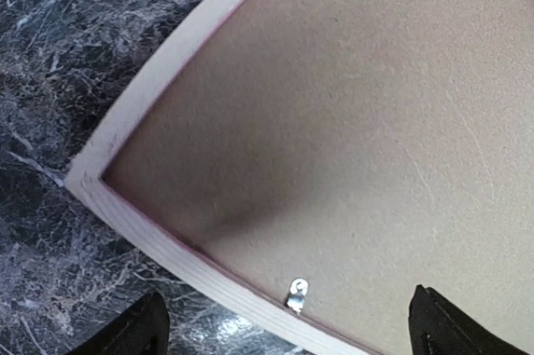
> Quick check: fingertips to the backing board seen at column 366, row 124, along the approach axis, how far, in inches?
3.7
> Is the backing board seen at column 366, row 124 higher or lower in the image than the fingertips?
higher
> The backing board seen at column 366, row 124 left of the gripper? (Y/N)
N
